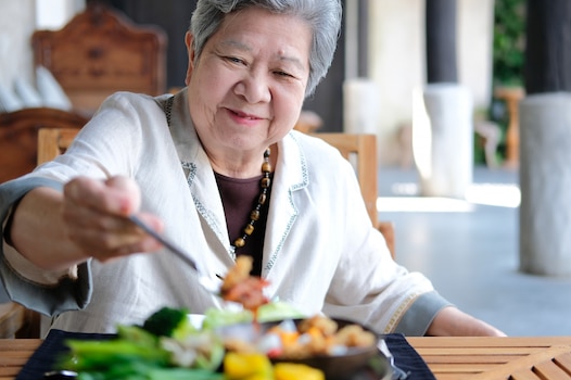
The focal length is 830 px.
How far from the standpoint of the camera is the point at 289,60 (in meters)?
1.51

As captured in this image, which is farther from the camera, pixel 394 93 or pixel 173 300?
pixel 394 93

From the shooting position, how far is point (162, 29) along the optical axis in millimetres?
11190

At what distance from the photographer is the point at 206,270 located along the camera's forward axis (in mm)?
1510

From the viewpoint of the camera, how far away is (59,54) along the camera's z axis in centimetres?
863

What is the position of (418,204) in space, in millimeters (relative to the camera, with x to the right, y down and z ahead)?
(1312, 145, 8137)

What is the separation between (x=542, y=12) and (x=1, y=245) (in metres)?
4.40

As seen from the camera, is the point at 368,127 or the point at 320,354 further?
the point at 368,127

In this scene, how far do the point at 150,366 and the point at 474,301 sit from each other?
3.63m

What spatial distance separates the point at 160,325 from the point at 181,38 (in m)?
10.6

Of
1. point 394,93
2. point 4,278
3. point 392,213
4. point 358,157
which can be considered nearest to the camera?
point 4,278

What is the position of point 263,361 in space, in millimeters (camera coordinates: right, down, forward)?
(-23, 178, 860)

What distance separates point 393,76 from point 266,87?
1273 cm

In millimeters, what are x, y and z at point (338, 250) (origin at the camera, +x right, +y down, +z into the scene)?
(108, 124, 1698)

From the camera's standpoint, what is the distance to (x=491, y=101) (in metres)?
14.0

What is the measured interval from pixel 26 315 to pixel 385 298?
76 cm

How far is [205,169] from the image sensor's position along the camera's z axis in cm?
160

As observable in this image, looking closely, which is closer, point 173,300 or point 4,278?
point 4,278

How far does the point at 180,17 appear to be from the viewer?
11.2 meters

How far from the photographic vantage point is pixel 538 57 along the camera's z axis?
498 cm

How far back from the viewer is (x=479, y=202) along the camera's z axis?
27.2 ft

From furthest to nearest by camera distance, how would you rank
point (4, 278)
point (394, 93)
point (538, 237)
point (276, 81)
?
point (394, 93)
point (538, 237)
point (276, 81)
point (4, 278)

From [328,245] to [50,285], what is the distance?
2.01 ft
